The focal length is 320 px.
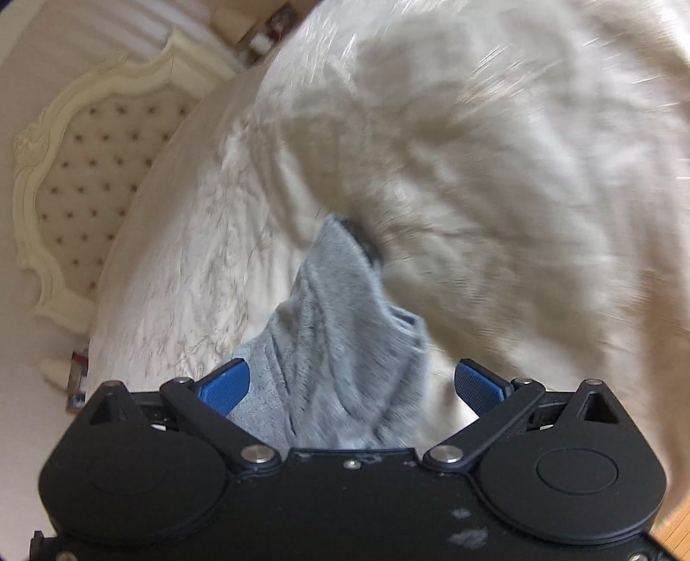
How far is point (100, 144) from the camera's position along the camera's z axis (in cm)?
128.8

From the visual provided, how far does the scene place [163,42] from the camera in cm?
126.4

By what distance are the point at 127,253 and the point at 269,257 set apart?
1.359 m

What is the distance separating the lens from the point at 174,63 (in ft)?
4.437

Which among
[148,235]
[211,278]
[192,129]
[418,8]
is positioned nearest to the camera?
[418,8]

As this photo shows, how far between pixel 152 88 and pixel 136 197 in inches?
25.60

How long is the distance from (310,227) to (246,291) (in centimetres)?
11.8

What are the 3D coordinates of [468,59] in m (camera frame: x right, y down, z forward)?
(0.065, -0.127, 0.145)

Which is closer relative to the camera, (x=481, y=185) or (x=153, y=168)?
(x=481, y=185)

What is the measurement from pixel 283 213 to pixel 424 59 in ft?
0.728

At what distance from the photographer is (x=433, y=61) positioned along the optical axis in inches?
6.45

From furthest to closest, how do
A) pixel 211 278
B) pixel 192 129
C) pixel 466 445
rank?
pixel 192 129
pixel 211 278
pixel 466 445

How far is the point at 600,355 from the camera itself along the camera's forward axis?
0.115 m

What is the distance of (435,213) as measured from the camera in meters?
0.169

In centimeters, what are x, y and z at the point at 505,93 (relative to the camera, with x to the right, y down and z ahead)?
(7.5, -9.5, 13.0)

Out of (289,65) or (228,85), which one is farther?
(228,85)

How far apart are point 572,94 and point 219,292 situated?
418 millimetres

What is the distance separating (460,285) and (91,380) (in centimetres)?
162.1

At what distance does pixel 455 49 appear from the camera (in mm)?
151

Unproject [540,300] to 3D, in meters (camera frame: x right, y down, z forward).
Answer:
(0.085, 0.007, 0.132)

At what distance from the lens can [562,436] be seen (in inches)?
2.16

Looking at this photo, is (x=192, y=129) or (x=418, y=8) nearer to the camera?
(x=418, y=8)

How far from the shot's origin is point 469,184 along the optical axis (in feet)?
0.495
